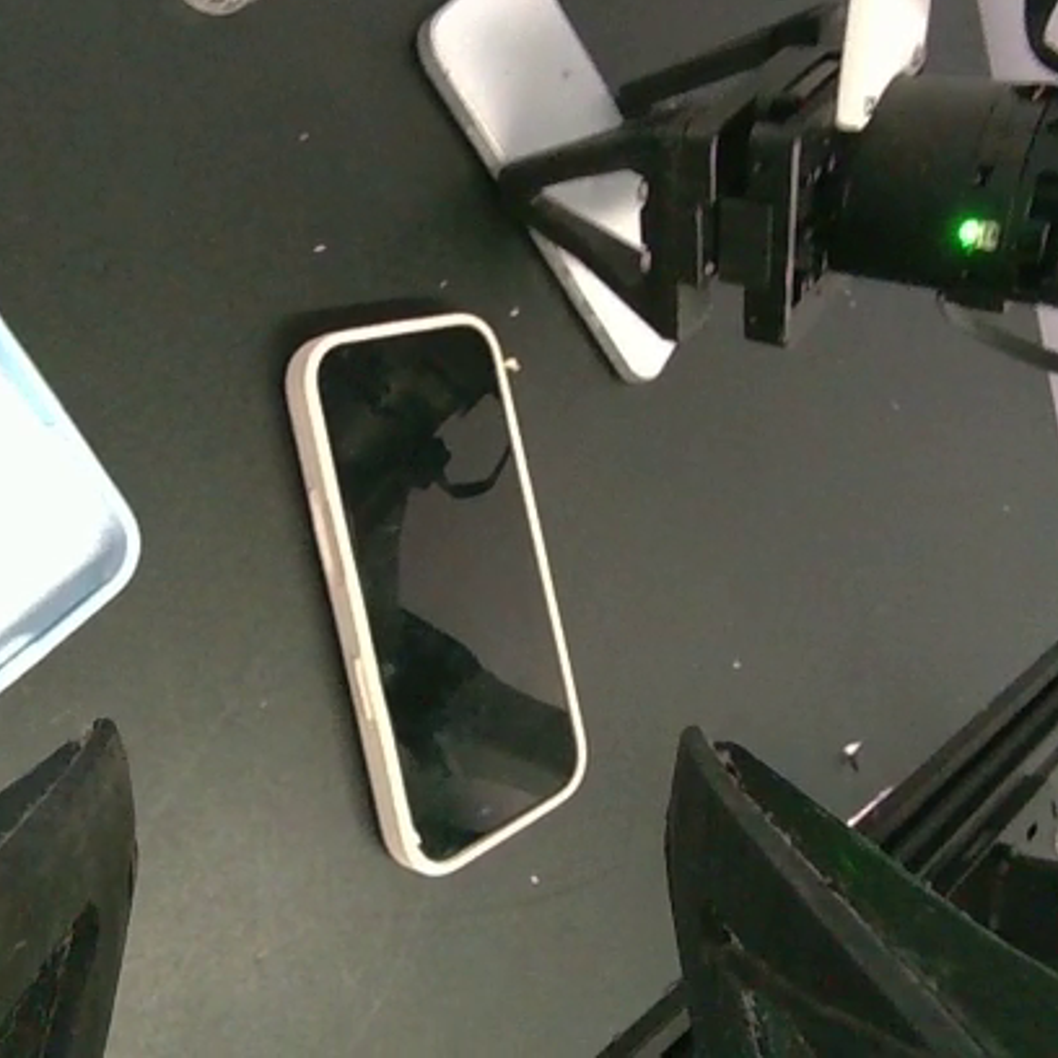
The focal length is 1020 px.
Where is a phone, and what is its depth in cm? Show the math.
Location: (405, 423)
Edges: (383, 325), (496, 845)
Size in pixels = √((496 - 383)² + (845 - 325)²) = 532 px
Actual size ≈ 15.1 cm
Depth = focal length · actual size / size in pixels = 1020 · 15.1 / 532 = 29.0 cm
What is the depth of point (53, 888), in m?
0.07
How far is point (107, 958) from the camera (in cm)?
8.8
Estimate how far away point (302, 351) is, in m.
0.27
